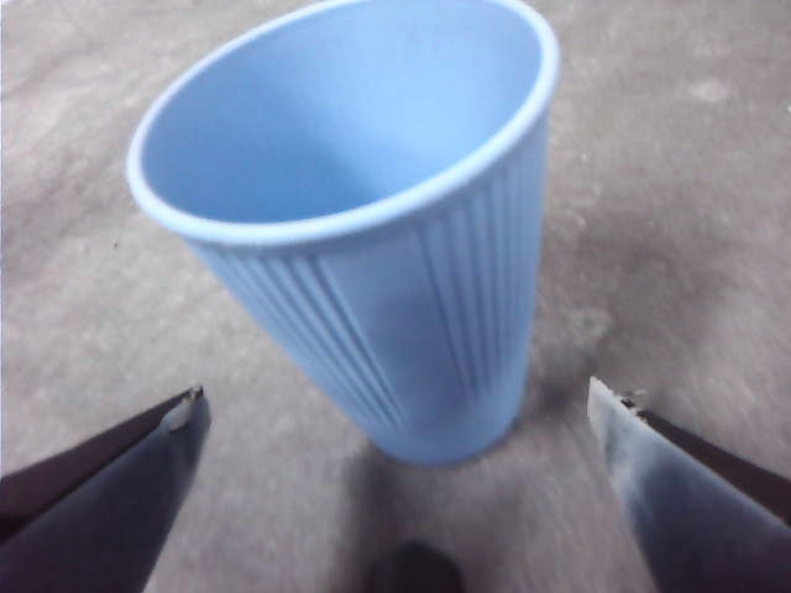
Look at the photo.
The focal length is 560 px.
Prompt: For alignment with the cup seen at (344, 161), is a rightward move of the end effector required? Yes or no?
Response: No

Prompt: Along the line the hand is pointing, how far ahead of the fingertips does the cup seen at (344, 161) lie (inches)? No need to be exact. Digits only.
Response: 2

Prompt: Looking at the wrist camera feed, what's the up/down separation between the cup seen at (344, 161) and the gripper's pointing line (inches)? No need to be exact. Digits only. Use signs: + is up.
Response: +2

